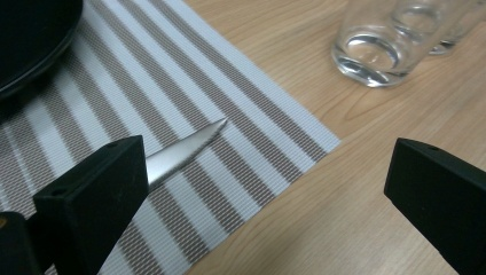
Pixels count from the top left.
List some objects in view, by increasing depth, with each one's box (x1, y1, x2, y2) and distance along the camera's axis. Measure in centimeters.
silver knife: [146, 118, 227, 192], 14.4 cm
black plate: [0, 0, 83, 100], 18.8 cm
striped placemat: [0, 0, 339, 274], 18.9 cm

